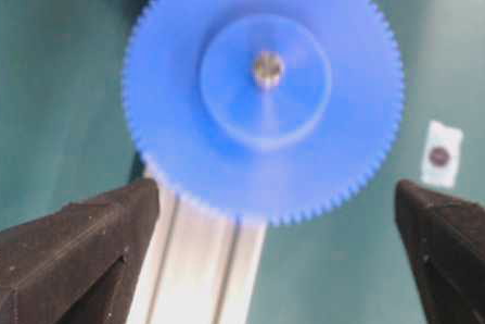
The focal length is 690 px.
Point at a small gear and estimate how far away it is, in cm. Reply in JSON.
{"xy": [264, 70], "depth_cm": 26.9}
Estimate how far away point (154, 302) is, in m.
0.327
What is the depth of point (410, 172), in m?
0.358
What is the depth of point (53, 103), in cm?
34.7
